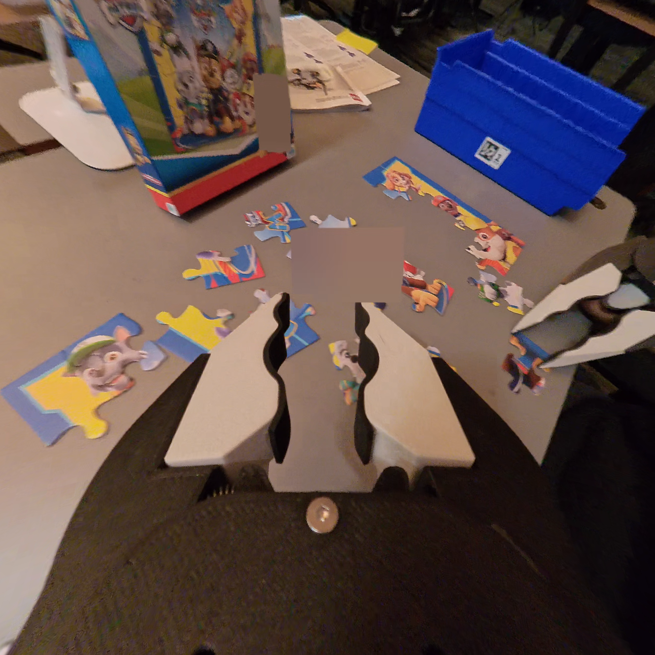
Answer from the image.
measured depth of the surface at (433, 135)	0.457 metres
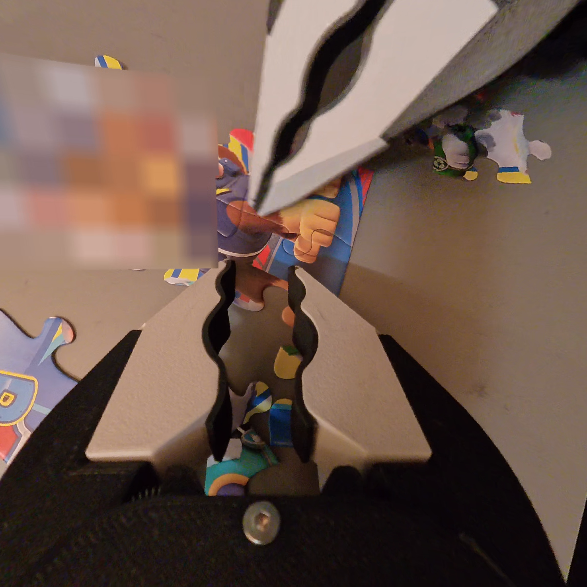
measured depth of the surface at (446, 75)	0.104 metres
